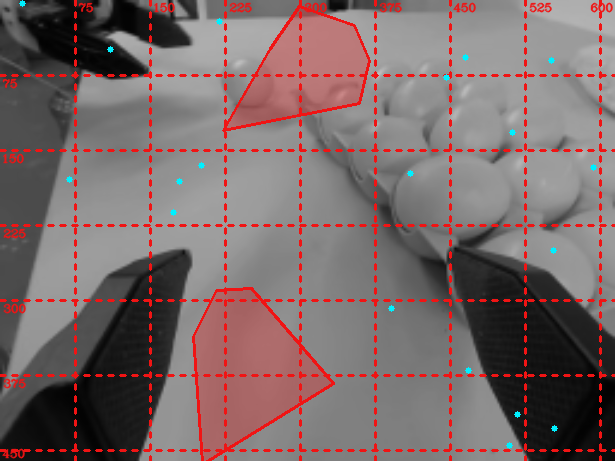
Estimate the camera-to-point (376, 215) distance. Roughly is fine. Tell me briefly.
That's 0.23 m.
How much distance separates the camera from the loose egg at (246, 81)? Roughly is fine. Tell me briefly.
I'd say 0.32 m.
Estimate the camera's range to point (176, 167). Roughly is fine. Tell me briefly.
That's 0.26 m.
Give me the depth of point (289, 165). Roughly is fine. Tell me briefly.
Looks like 0.27 m.
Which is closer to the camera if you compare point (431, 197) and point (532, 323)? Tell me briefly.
Point (532, 323) sits closer.
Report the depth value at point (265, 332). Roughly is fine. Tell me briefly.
Point (265, 332) sits about 0.16 m away.
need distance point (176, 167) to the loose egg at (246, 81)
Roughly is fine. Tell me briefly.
It comes to 0.11 m.
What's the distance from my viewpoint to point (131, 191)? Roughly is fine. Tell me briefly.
Approximately 0.24 m.
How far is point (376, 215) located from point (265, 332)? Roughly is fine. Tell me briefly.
They're about 0.11 m apart.
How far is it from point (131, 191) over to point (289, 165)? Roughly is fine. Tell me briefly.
approx 0.11 m
